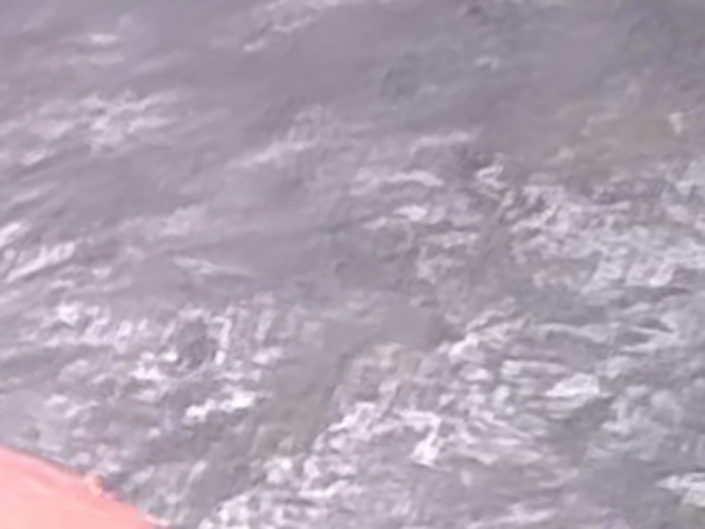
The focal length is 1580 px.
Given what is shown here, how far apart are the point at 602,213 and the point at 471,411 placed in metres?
0.15

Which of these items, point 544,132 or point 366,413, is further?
point 544,132

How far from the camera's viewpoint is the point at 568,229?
0.90 m

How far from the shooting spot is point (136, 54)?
95.5cm

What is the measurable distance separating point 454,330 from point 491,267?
4.5 centimetres

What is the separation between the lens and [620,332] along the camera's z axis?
87.6 centimetres

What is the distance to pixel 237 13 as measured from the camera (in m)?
0.97

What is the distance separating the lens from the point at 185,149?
0.93 meters

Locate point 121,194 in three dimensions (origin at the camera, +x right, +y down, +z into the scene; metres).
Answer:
(-0.132, -0.040, 0.918)

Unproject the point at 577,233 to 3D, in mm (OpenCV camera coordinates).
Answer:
(128, -18, 902)

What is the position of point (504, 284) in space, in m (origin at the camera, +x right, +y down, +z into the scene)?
(0.085, 0.011, 0.883)

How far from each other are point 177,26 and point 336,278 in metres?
0.19

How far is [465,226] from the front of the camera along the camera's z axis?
0.90m

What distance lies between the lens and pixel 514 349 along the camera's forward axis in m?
0.87

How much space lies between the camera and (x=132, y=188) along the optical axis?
0.92 m

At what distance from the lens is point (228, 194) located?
2.992ft

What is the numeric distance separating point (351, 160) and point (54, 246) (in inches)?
6.91

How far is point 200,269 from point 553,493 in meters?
0.23

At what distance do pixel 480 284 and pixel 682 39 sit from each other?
220 mm

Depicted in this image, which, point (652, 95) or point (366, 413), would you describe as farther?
point (652, 95)
